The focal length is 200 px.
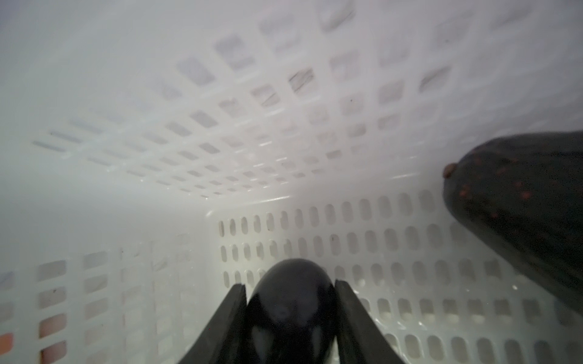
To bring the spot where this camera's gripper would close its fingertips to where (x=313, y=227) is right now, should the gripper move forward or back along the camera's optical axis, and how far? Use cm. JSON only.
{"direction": "forward", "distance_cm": 2.8}

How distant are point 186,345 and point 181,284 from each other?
0.104ft

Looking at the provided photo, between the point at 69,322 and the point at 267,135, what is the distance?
10.6 centimetres

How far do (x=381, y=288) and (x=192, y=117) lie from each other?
0.117 meters

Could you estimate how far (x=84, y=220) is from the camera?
8.7 centimetres

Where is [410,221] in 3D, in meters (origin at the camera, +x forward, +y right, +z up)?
(0.105, 0.063, -0.022)

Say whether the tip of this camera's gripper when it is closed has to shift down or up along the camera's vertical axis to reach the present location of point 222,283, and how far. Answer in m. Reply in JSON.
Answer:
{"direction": "down", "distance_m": 0.019}

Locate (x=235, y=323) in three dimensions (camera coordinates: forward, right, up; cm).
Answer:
(7.5, -1.9, -5.1)

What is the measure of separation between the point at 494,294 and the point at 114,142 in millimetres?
168

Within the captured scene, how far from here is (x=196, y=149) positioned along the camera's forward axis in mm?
80

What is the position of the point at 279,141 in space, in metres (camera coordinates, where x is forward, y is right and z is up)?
(0.080, -0.004, 0.013)

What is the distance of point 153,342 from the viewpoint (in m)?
0.103

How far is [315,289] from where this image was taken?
0.273ft

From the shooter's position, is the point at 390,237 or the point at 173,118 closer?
the point at 173,118

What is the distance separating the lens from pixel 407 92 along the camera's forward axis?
0.203 feet

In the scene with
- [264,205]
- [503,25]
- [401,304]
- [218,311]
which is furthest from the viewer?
[264,205]

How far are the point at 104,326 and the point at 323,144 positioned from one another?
121 mm

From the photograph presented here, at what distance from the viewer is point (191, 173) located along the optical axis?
4.03 inches

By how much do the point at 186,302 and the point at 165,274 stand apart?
2.2cm

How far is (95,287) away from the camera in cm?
8.8

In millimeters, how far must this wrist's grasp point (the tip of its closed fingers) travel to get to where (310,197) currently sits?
50

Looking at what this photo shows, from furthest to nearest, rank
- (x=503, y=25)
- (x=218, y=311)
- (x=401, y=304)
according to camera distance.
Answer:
(x=401, y=304), (x=218, y=311), (x=503, y=25)

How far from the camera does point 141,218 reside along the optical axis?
0.105m

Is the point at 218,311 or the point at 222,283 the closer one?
the point at 218,311

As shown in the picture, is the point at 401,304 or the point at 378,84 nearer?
the point at 378,84

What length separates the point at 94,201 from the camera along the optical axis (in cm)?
8.9

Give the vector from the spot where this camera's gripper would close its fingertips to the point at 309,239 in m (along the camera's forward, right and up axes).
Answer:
(0.029, 0.014, 0.014)
